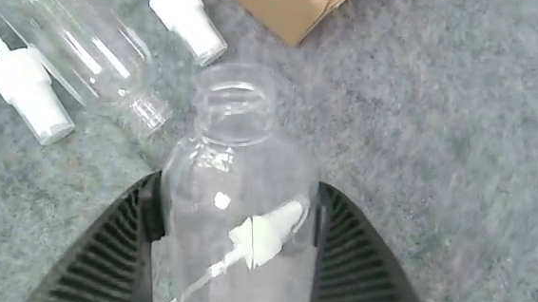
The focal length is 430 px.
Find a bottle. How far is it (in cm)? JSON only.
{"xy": [100, 60], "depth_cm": 21.9}
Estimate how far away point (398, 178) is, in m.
0.23
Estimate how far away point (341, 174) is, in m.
0.22
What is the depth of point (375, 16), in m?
0.24
